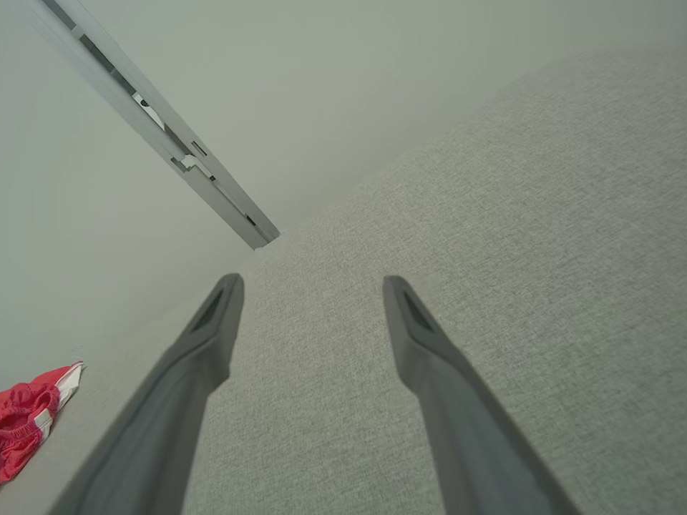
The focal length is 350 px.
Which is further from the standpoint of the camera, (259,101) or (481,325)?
(259,101)

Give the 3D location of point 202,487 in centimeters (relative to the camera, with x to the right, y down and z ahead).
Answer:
(-9.7, 16.0, 23.4)

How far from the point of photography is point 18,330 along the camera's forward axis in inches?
31.32

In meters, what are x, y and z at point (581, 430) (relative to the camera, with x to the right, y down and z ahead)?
(0.101, 0.074, 0.161)

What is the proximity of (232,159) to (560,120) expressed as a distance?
1.800 feet

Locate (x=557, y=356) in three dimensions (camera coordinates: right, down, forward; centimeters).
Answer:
(10.5, 4.9, 18.6)

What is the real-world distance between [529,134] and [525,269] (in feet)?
0.52

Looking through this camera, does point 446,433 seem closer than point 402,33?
Yes

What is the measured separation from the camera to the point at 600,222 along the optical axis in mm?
226

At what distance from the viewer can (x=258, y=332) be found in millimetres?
320

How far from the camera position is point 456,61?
66.8cm

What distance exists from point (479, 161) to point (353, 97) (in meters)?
0.41

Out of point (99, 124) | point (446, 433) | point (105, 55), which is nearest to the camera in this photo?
point (446, 433)

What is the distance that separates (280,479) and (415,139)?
0.66 metres

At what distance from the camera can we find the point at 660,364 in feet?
0.53

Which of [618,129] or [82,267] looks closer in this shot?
[618,129]

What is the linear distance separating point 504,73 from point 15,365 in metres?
1.37

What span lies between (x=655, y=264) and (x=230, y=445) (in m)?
0.28

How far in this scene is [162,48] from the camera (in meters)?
0.56

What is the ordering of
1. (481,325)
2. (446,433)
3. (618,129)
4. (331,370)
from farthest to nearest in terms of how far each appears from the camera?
(618,129) > (331,370) > (481,325) > (446,433)

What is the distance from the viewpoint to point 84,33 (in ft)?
1.73

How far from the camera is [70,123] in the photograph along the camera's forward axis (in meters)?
0.59

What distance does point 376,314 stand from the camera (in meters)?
0.26
